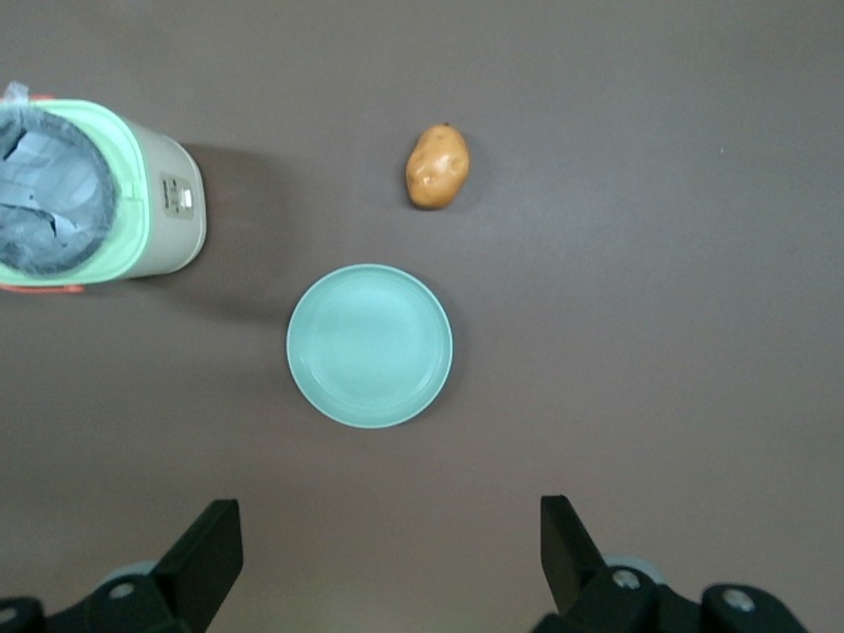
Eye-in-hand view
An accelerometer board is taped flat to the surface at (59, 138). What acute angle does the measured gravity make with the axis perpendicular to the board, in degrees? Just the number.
41
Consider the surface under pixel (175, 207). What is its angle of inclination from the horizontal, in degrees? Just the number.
86
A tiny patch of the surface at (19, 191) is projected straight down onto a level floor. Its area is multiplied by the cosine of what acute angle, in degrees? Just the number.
46
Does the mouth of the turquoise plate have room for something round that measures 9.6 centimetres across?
Yes.
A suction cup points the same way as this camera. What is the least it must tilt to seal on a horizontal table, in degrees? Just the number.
7
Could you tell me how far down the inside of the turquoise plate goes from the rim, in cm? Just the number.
1.5
